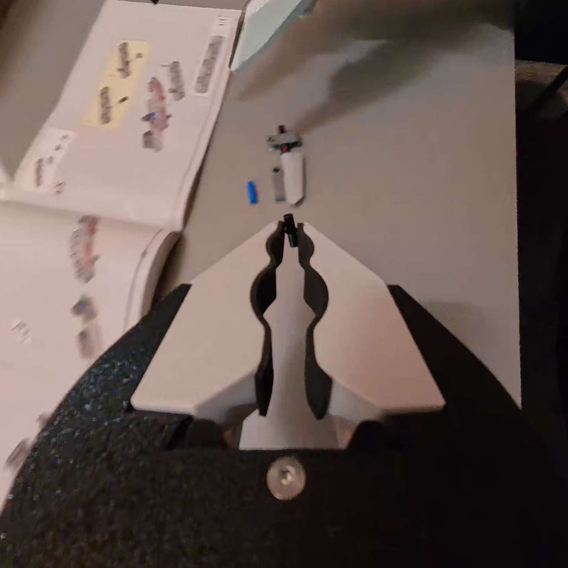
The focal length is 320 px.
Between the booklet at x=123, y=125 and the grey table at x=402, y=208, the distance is 8.3 in.
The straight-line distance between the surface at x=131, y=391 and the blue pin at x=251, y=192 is 6.5 in.
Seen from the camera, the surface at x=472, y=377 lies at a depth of 2.8 in.
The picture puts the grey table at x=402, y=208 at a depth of 8.1 in.
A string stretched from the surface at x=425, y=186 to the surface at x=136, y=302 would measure 7.7 in.
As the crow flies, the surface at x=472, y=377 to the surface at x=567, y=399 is 6.7 in.
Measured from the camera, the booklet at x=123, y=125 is 9.1 in away.
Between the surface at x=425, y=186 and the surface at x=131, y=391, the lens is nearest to the surface at x=131, y=391.
